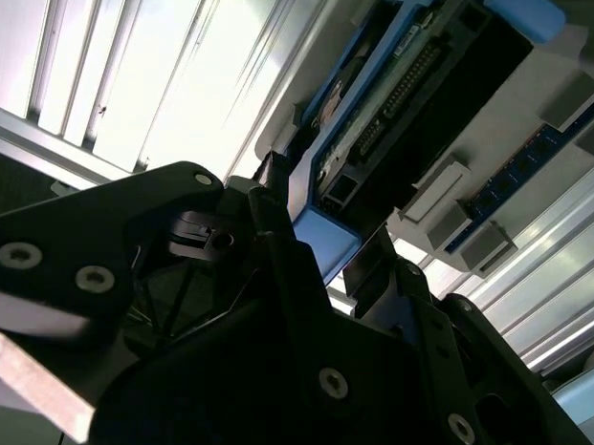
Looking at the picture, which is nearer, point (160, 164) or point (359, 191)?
point (359, 191)

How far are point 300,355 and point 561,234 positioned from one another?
31.7cm

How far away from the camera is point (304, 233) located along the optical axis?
4.74 inches

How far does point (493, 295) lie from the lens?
34.1 cm

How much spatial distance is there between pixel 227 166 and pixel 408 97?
200mm

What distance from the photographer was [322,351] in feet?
0.23

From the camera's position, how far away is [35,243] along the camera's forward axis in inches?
2.63

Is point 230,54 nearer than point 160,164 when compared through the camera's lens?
Yes

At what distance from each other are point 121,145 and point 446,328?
26.1 centimetres

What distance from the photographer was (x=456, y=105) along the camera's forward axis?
0.10 metres

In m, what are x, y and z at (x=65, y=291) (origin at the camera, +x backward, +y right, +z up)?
(-0.062, -0.038, -0.011)

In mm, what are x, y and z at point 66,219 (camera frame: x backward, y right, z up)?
(-75, -46, 1)

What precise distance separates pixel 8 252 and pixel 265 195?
71 millimetres

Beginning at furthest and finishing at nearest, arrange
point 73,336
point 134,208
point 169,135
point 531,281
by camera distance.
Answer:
point 531,281, point 169,135, point 134,208, point 73,336

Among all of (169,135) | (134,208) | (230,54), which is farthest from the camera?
(169,135)

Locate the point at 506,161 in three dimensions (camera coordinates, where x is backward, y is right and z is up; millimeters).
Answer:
(-264, 147, 43)

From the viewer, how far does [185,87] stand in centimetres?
25.2

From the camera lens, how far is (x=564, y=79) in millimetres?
232

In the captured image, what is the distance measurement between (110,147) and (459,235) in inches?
10.36

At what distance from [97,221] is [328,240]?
67 mm

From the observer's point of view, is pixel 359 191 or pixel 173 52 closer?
pixel 359 191

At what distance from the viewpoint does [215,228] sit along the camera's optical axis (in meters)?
0.10

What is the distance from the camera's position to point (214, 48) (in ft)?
0.78
